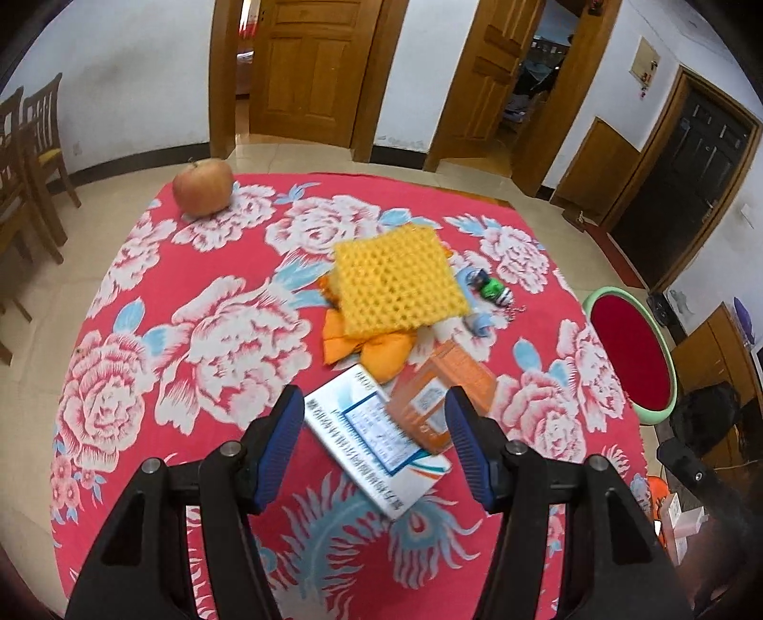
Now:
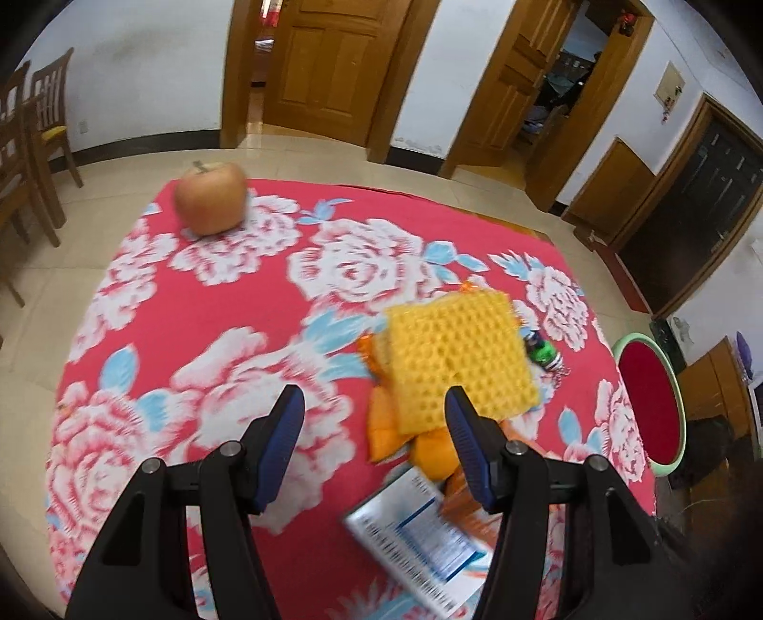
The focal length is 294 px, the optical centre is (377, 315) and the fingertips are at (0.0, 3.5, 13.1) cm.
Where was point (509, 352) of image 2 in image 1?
[435, 269]
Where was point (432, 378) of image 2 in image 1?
[370, 291]
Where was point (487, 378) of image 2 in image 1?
[417, 289]
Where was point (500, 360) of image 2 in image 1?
[428, 276]
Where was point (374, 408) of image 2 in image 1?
[327, 323]
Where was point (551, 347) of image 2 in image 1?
[499, 283]
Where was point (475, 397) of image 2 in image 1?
[407, 303]
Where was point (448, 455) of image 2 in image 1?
[388, 356]
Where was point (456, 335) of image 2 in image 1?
[389, 260]
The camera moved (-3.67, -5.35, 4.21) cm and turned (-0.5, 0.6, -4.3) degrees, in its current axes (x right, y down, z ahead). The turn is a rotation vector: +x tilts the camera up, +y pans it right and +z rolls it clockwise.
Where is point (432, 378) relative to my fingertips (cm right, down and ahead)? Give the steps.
In image 1: (370, 291)
Lens distortion: small
With the camera's turn undone = (370, 291) rotated by (0.5, -0.6, 4.3) degrees = (369, 288)
Parallax in y = 288 - 378 = -90 px
Pixels from centre = 288 - 315 = -27 px
Depth = (focal length × move down - pixels from centre × move ahead) / parallax = (294 × (-5.35) - (-27) × 4.21) / (-90) = (-1572.9 - (-113.67)) / (-90) = -1459.23 / (-90) = 16.2 cm
Right of the camera = (x - centre x) × depth / focal length = (432 - 377) × 16.2 / 294 = 3.0 cm
Down from the camera = (y - centre y) × depth / focal length = (378 - 315) × 16.2 / 294 = 3.5 cm
Offset = (right, down, depth) - fingertips = (3.0, 3.5, 16.2) - (0.0, 3.5, 13.1) = (3.0, 0.0, 3.1) cm
Would the fingertips close on that exact spot? no
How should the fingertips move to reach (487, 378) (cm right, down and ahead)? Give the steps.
In image 1: (417, 289)
Lens distortion: small
With the camera's turn undone = (417, 289) rotated by (0.5, -0.6, 4.3) degrees = (416, 289)
Parallax in y = 289 - 378 = -89 px
Pixels from centre = 289 - 315 = -26 px
Depth = (focal length × move down - pixels from centre × move ahead) / parallax = (294 × (-5.35) - (-26) × 4.21) / (-89) = (-1572.9 - (-109.46)) / (-89) = -1463.44 / (-89) = 16.4 cm
Right of the camera ≈ 6.6 cm
Down from the camera ≈ 3.8 cm
Offset = (right, down, depth) - fingertips = (6.6, 3.8, 16.4) - (0.0, 3.5, 13.1) = (6.6, 0.3, 3.3) cm
Would the fingertips close on that exact spot? no
